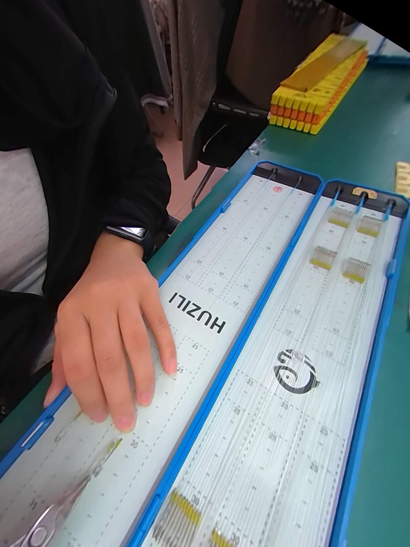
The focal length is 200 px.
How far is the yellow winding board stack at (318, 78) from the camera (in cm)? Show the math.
Edge pixels: (349, 36), (283, 127)
True size ~ 19.8 cm
Size in the image = sqrt((349 - 283)**2 + (127 - 36)**2) = 112 px
Distance from the camera = focal length * true size / size in the image = 200 * 19.8 / 112 = 35.4 cm
